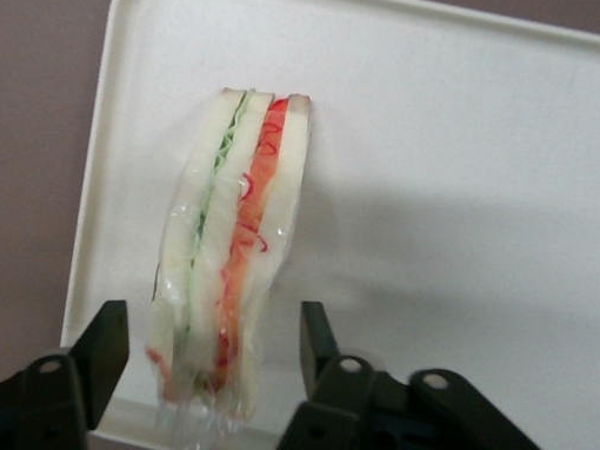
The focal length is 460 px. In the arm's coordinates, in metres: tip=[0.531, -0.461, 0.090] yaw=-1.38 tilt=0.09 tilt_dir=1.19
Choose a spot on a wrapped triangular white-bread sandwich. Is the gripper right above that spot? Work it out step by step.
Wrapped triangular white-bread sandwich: at (222, 251)
Going straight down, the gripper lands at: (216, 318)
Gap right in the picture ≈ 0.001 m
Gap up in the picture ≈ 0.022 m
Picture right, in the arm's axes = (cos(yaw), sin(yaw)) = (cos(-1.38), sin(-1.38)) = (0.190, -0.982)
Picture up, in the arm's axes = (-sin(yaw), cos(yaw)) = (0.982, 0.190)
Move = gap right * picture right + gap up * picture up = 0.001 * (0.190, -0.982) + 0.022 * (0.982, 0.190) = (0.022, 0.003) m
Target = tip + move = (0.531, -0.461) + (0.022, 0.003) = (0.553, -0.458) m
Length of the move = sqrt(0.022^2 + 0.003^2) = 0.022 m
Lined up (within 0.02 m)? 0.022 >= 0.02, so no
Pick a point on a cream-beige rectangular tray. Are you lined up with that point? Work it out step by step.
Cream-beige rectangular tray: at (458, 179)
Going straight down, the gripper lands at: (216, 318)
Gap right in the picture ≈ 0.114 m
Gap up in the picture ≈ 0.039 m
Picture right, in the arm's axes = (cos(yaw), sin(yaw)) = (cos(-1.38), sin(-1.38)) = (0.190, -0.982)
Picture up, in the arm's axes = (-sin(yaw), cos(yaw)) = (0.982, 0.190)
Move = gap right * picture right + gap up * picture up = 0.114 * (0.190, -0.982) + 0.039 * (0.982, 0.190) = (0.060, -0.105) m
Target = tip + move = (0.531, -0.461) + (0.060, -0.105) = (0.591, -0.566) m
Length of the move = sqrt(0.060^2 + (-0.105)^2) = 0.121 m
Lined up (within 0.02 m)? 0.121 >= 0.02, so no
